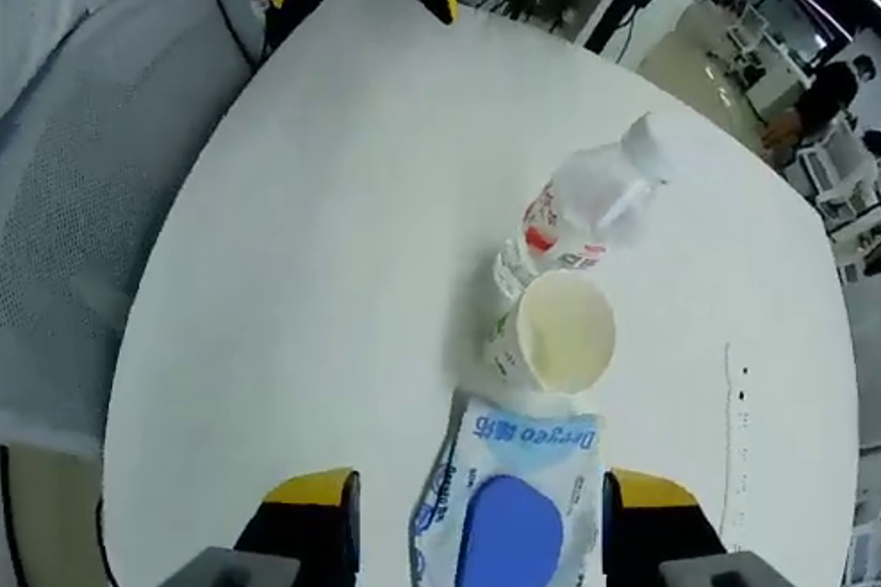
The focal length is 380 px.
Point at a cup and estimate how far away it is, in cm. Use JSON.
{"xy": [553, 334], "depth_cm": 21.0}
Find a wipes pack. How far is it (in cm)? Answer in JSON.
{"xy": [503, 546], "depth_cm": 21.9}
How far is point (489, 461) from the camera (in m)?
0.240
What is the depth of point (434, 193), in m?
0.306
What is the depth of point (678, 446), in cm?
29.9
